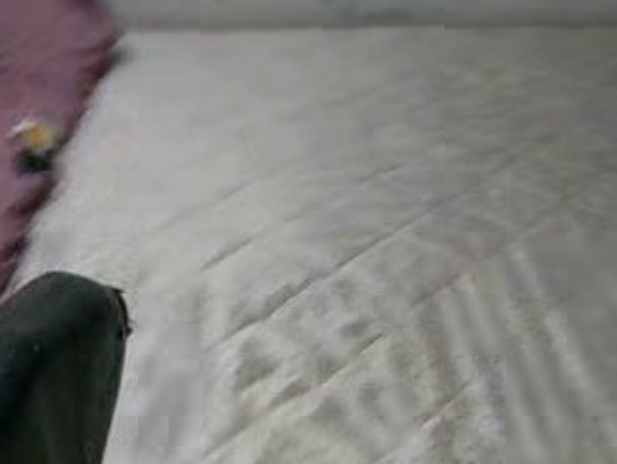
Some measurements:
How far back from the lens is the surface at (x=85, y=382)?
[A] 0.057 m [B] 0.088 m
[B]
What depth would a depth sensor at the camera report for the surface at (x=411, y=183)?
[A] 0.428 m [B] 0.911 m [C] 0.095 m [D] 0.201 m
[B]
Can you tell how far the surface at (x=365, y=422) is from the camera?
[A] 2.240 m [B] 0.585 m [C] 4.381 m [D] 1.145 m
[B]
How far from the camera would you say the surface at (x=114, y=43) is?
[A] 2.119 m [B] 0.749 m [C] 1.260 m
[C]
Could you estimate how far the surface at (x=196, y=200) is from the camera?
[A] 0.881 m [B] 0.441 m [C] 1.760 m
[A]
how far away is the surface at (x=414, y=225) from the camera in this shot
[A] 0.465 m [B] 0.830 m
[B]
What depth would a depth sensor at the camera report for the surface at (x=73, y=190)?
[A] 0.209 m [B] 1.884 m [C] 0.435 m [D] 0.906 m
[D]
